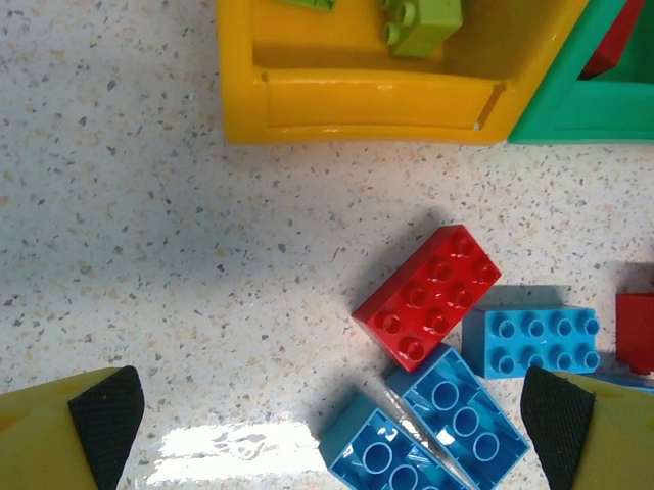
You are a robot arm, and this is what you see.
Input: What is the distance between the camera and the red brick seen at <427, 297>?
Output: The red brick seen at <427, 297> has a depth from the camera of 6.7 inches.
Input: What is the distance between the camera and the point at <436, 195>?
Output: The point at <436, 195> has a depth from the camera of 7.8 inches.
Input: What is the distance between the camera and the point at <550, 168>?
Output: The point at <550, 168> has a depth from the camera of 8.4 inches.
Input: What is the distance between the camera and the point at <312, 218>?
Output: The point at <312, 218> has a depth from the camera of 7.1 inches.
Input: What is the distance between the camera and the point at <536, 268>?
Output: The point at <536, 268> has a depth from the camera of 8.3 inches.
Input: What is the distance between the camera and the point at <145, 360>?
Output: The point at <145, 360> has a depth from the camera of 6.4 inches.
